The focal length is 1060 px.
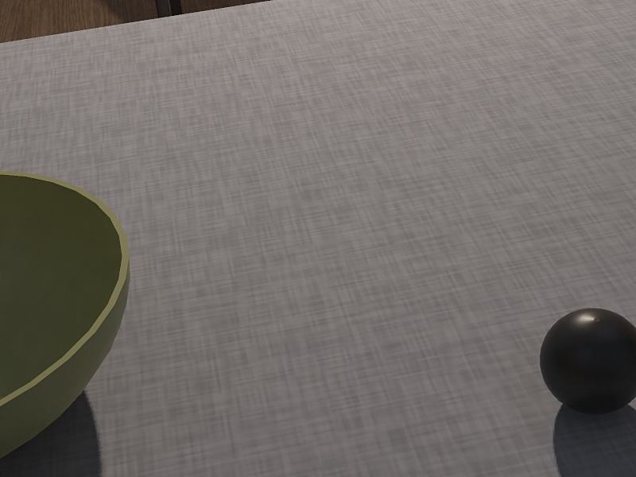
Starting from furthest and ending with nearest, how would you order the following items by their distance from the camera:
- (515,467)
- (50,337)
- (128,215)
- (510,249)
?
1. (128,215)
2. (510,249)
3. (50,337)
4. (515,467)

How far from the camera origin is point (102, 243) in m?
0.489

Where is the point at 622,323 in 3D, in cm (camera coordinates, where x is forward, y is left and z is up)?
(41.7, -12.0, -3.3)

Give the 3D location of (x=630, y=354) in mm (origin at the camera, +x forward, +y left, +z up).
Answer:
(409, -121, -45)

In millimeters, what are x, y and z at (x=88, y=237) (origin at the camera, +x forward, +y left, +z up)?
(499, 108, 1)

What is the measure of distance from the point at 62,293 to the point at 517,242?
0.745ft

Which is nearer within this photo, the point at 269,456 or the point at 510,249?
the point at 269,456

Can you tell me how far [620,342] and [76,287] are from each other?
25.0 cm

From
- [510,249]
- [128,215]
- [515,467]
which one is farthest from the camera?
[128,215]

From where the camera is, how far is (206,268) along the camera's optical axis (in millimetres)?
542

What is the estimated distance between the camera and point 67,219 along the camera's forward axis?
20.01 inches

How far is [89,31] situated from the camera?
0.813 metres

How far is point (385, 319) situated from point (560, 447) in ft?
0.357

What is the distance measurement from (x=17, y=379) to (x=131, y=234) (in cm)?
12.3

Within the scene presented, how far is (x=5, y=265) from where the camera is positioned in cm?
52.3

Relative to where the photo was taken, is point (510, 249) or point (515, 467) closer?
point (515, 467)

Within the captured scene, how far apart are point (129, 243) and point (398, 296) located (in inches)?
6.06

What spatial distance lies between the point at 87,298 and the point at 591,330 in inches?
9.00

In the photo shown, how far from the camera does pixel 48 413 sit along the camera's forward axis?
15.88 inches

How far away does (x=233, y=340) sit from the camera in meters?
0.492

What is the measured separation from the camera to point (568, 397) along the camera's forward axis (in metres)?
0.417

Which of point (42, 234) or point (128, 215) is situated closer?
point (42, 234)

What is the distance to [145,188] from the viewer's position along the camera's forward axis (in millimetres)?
612
